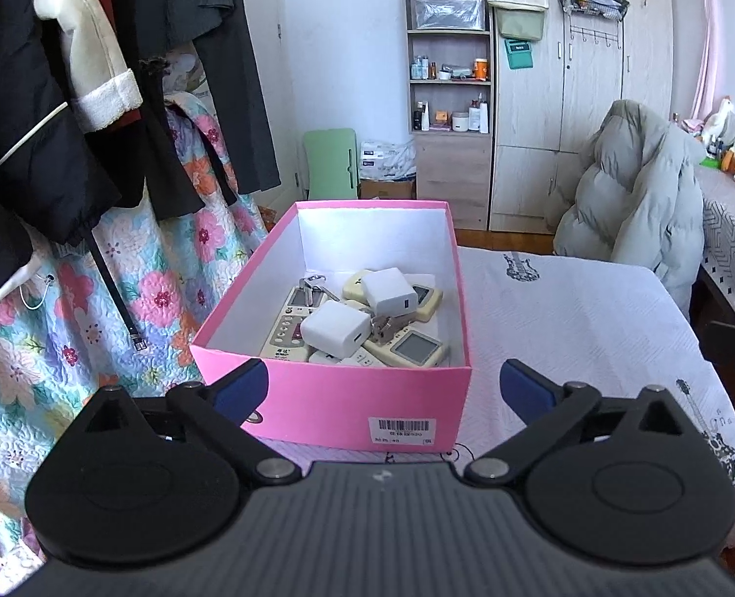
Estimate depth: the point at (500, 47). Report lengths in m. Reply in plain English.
The point at (500, 47) has a depth from the camera of 1.51 meters.
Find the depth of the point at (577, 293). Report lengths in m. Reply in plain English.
The image puts the point at (577, 293) at a depth of 0.46 meters.
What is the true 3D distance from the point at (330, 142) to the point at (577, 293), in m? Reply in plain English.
As the crow flies, the point at (330, 142) to the point at (577, 293) is 2.27 meters.
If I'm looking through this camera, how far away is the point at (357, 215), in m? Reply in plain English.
Relative to the camera, the point at (357, 215) sits at a depth of 0.48 meters.
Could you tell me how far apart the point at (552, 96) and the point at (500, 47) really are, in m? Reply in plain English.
Measured in 3D, the distance from the point at (552, 96) to the point at (500, 47) is 0.39 meters.
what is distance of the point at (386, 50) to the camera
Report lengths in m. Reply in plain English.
Looking through the camera, the point at (386, 50) is about 1.91 meters away.
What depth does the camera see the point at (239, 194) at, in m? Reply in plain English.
Seen from the camera, the point at (239, 194) lies at a depth of 1.15 meters.
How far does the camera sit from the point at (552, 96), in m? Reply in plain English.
From the viewpoint of this photo, the point at (552, 96) is 1.60 meters away.
